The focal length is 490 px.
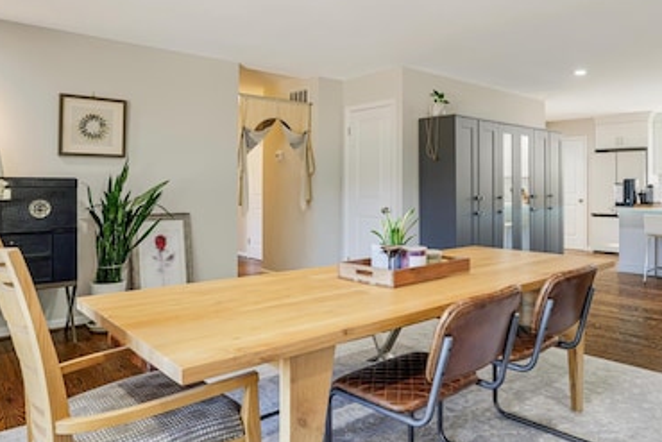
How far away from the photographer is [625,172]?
7.53 m

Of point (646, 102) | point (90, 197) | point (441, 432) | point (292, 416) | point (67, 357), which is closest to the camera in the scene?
point (292, 416)

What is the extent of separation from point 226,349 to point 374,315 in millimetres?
486

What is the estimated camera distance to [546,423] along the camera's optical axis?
2.31 m

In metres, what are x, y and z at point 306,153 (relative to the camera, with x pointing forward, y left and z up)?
(5.62, 0.23, 0.78)

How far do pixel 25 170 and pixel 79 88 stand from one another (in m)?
0.77

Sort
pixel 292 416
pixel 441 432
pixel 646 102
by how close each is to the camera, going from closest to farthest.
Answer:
pixel 292 416 → pixel 441 432 → pixel 646 102

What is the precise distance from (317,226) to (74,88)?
2632 millimetres

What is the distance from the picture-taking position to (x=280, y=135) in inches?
252

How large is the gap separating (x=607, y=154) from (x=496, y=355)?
24.7ft

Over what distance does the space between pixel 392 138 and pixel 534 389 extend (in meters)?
3.01

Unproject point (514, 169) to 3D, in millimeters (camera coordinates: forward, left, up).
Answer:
(5341, -2114, 597)

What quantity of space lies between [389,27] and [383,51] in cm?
65

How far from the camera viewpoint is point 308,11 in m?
3.47

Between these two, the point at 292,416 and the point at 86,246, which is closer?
the point at 292,416

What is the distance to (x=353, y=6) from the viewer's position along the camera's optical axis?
332 cm

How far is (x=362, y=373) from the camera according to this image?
6.33 feet

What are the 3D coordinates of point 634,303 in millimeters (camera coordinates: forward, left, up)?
(4486, -2978, -807)

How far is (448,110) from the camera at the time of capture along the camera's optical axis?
529 centimetres

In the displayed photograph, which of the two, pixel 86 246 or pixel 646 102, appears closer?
pixel 86 246

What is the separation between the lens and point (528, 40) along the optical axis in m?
3.92

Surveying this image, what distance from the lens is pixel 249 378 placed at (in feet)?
4.89

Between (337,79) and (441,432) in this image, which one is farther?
(337,79)
